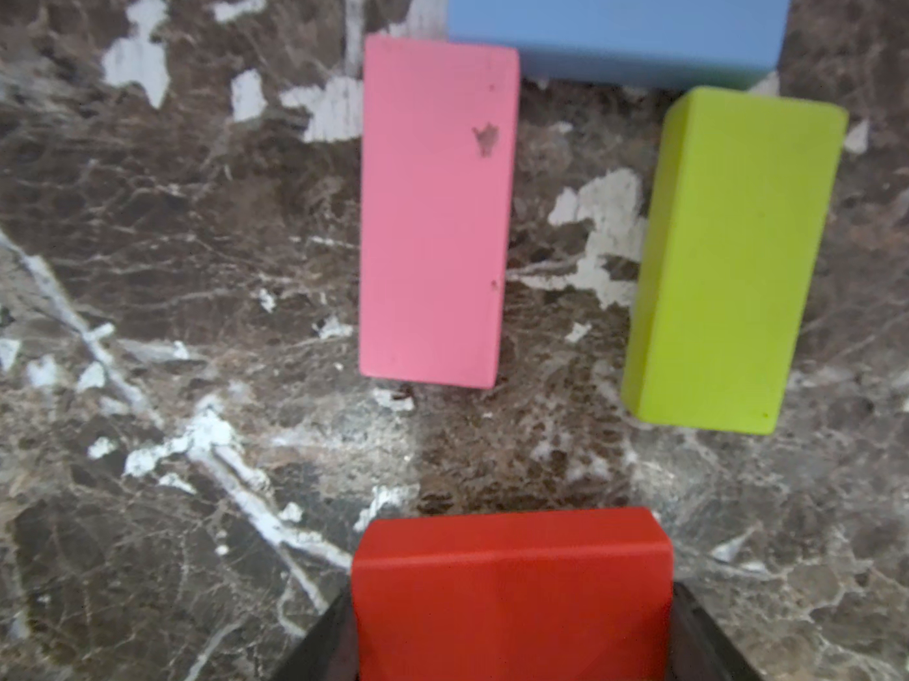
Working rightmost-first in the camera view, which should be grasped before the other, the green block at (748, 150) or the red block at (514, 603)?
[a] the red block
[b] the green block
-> b
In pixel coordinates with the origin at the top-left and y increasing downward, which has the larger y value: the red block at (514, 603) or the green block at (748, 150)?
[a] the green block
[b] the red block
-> b
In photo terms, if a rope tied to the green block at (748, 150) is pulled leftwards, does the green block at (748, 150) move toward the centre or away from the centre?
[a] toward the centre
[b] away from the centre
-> a
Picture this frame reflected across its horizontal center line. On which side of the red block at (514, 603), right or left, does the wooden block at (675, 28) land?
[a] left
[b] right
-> b
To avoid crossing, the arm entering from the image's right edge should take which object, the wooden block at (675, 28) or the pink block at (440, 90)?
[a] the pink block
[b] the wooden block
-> b
